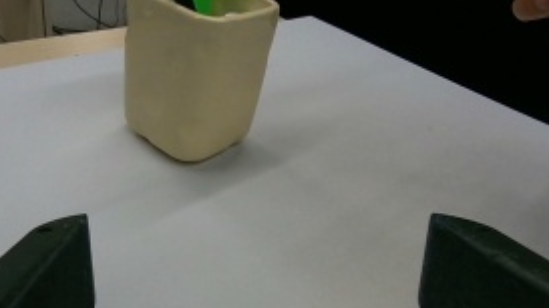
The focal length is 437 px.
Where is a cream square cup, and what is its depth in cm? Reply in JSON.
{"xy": [197, 63], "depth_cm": 26.9}
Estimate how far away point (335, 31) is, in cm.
64.4
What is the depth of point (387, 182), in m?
0.358
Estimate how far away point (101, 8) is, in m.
2.137
